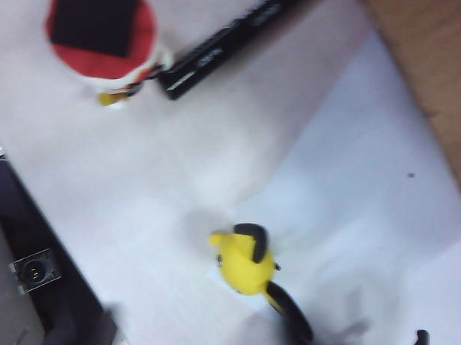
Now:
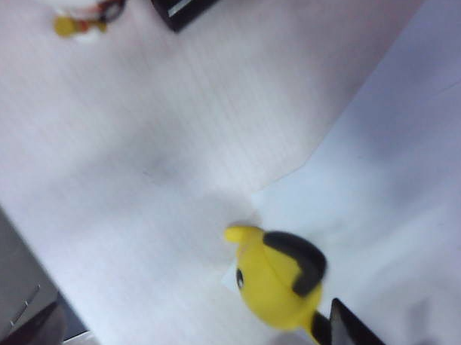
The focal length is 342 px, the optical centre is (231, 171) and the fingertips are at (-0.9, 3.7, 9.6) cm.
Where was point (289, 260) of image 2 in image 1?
[249, 238]
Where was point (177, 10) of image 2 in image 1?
[175, 86]
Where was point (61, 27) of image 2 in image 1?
[102, 99]
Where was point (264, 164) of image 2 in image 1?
[236, 188]
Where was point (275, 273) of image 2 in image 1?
[240, 251]
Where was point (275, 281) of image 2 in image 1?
[240, 256]
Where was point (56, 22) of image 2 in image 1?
[100, 96]
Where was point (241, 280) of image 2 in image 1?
[221, 261]
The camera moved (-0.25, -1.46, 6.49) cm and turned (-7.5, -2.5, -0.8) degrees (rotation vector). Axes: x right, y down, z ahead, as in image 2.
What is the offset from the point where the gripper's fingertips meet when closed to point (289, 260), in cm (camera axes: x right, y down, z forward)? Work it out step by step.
Same point in image 1: (249, 238)
Lens distortion: small
Without the rotation = (249, 238) rotated by (7.5, 2.5, 0.8) degrees = (263, 193)
Disparity in y = 193 - 260 = -67 px
Pixels from centre = 193 - 171 = 22 px
Depth = (focal length * move down - pixels from centre * move ahead) / disparity = (342 * (-1.46) - 22 * 6.49) / (-67) = (-499.32 - 142.78) / (-67) = -642.1 / (-67) = 9.6 cm
Right of the camera = (x - centre x) * depth / focal length = (289 - 231) * 9.6 / 342 = 1.6 cm
Down from the camera = (y - centre y) * depth / focal length = (260 - 171) * 9.6 / 342 = 2.5 cm
From the fingertips = (right, down, depth) - fingertips = (1.6, 2.5, 9.6) - (-0.9, 3.7, 9.6) = (2.5, -1.2, 0.0) cm
Between the fingers? maybe
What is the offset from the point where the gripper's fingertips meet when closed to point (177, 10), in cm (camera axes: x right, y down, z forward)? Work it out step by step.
Same point in image 1: (175, 86)
Lens distortion: small
Without the rotation = (175, 86) rotated by (7.5, 2.5, 0.8) degrees = (190, 37)
Disparity in y = 37 - 10 = 27 px
Pixels from centre = 37 - 171 = -134 px
Depth = (focal length * move down - pixels from centre * move ahead) / disparity = (342 * (-1.46) - (-134) * 6.49) / 27 = (-499.32 - (-869.66)) / 27 = 370.34 / 27 = 13.7 cm
Right of the camera = (x - centre x) * depth / focal length = (177 - 231) * 13.7 / 342 = -2.2 cm
Down from the camera = (y - centre y) * depth / focal length = (10 - 171) * 13.7 / 342 = -6.4 cm
From the fingertips = (right, down, depth) - fingertips = (-2.2, -6.4, 13.7) - (-0.9, 3.7, 9.6) = (-1.3, -10.1, 4.1) cm
Between the fingers? no
